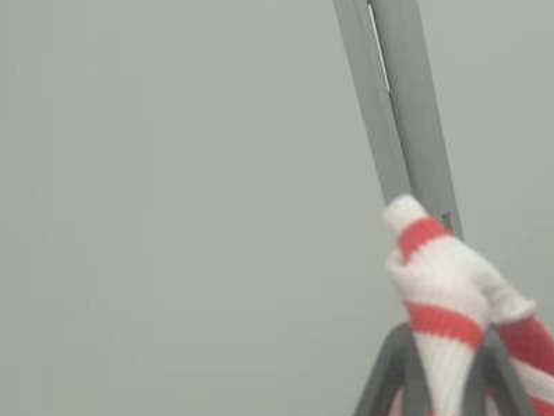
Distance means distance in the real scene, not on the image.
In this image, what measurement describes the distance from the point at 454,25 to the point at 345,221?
18.6cm

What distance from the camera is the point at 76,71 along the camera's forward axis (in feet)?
1.583

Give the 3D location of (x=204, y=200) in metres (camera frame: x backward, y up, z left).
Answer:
(-0.525, 0.005, 0.051)

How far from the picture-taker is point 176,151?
1.679 feet

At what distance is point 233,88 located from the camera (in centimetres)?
51.6

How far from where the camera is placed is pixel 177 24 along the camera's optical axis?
49.7 centimetres

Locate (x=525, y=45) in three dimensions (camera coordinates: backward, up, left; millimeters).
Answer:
(-584, 146, -215)

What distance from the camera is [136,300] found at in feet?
1.718

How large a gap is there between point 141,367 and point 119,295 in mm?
59

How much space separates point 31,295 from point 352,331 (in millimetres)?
242

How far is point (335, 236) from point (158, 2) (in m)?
0.214

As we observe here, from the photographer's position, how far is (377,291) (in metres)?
0.586

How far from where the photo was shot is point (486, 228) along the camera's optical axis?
0.616 meters

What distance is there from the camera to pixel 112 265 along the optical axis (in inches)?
20.23

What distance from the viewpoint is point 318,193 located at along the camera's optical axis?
55.3 cm

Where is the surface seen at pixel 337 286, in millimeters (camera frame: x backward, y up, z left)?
(-575, -65, -48)
